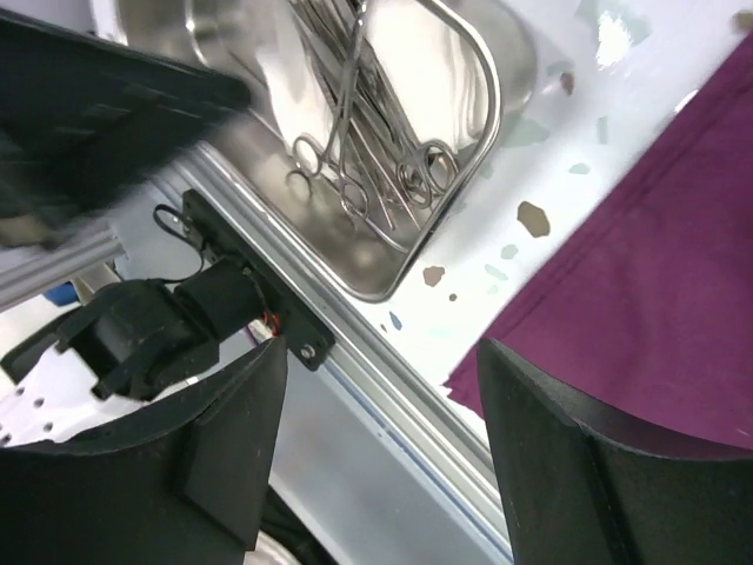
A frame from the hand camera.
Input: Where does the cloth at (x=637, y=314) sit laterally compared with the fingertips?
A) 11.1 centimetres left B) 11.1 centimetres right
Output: B)
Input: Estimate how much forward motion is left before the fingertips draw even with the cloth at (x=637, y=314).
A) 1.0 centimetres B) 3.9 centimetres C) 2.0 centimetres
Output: B)
